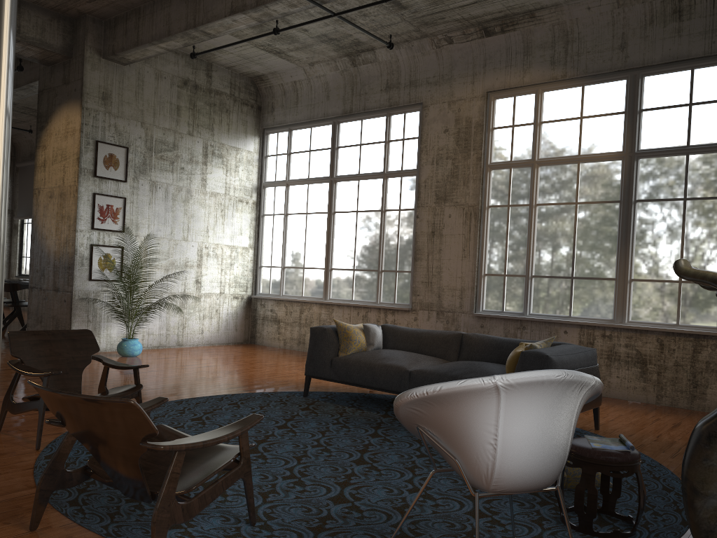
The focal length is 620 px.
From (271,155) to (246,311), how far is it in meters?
3.15

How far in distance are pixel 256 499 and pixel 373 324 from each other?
13.2 ft

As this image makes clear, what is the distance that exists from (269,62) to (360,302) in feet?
15.3

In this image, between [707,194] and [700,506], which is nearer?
[700,506]

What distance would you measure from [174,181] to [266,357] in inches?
140

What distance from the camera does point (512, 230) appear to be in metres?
9.20

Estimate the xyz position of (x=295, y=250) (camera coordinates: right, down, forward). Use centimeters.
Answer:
(-121, -74, 1194)

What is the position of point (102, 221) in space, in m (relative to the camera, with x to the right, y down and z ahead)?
(-4.11, -1.09, 9.96)

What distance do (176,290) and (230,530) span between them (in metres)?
8.39

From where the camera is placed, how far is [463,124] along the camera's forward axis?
31.7 feet

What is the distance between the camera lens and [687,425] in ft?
21.8

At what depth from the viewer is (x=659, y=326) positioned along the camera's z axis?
7.91 meters

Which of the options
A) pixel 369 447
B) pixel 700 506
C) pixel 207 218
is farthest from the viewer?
pixel 207 218

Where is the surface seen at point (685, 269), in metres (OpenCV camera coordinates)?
(1.17, -0.07, 2.22)

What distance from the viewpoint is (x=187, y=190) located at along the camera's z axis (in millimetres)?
11225

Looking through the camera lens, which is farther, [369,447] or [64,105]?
[64,105]

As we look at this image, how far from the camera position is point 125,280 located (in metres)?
9.67

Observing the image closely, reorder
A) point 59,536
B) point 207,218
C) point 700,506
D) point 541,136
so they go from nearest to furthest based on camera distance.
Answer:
point 700,506 → point 59,536 → point 541,136 → point 207,218

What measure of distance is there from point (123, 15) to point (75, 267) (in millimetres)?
3940

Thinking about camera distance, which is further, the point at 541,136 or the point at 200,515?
the point at 541,136

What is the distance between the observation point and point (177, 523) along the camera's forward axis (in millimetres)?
2854

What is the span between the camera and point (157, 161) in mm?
10724

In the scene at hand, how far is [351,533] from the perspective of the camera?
3310 millimetres
